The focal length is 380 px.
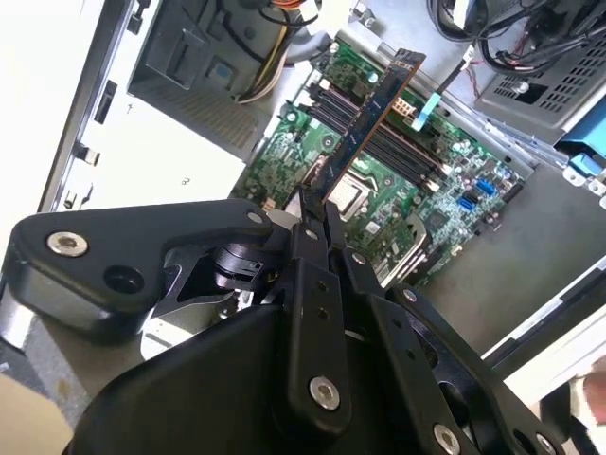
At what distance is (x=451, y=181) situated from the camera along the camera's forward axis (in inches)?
15.25

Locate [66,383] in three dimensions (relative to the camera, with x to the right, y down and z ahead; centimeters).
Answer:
(-3.8, 2.6, 6.0)

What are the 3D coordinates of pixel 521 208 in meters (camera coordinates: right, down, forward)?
(0.221, -0.019, 0.375)

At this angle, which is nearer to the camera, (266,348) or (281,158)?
(266,348)

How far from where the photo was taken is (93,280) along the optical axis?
64 millimetres

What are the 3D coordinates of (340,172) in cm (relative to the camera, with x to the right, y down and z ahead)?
(1.6, -2.3, 15.8)

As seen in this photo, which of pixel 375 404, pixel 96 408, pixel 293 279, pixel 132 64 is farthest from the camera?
pixel 132 64

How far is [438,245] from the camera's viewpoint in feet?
1.383

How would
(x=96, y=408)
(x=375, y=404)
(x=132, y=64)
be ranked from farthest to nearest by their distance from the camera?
(x=132, y=64)
(x=375, y=404)
(x=96, y=408)

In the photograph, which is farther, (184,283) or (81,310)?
(184,283)

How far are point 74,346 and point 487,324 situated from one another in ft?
1.155

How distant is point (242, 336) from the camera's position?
0.075 metres

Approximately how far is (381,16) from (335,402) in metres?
0.357

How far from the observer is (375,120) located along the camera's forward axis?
15.1cm

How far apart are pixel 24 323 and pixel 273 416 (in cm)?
4.7

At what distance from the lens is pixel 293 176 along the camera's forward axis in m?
0.393

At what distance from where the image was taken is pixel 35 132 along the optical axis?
0.219 meters

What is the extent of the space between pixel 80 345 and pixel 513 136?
1.089 ft

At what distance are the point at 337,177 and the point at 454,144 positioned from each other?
0.818ft

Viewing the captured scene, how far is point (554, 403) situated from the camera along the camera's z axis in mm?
857

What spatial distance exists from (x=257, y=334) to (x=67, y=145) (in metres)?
0.209

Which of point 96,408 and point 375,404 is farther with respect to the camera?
point 375,404

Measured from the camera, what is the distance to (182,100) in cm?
26.5
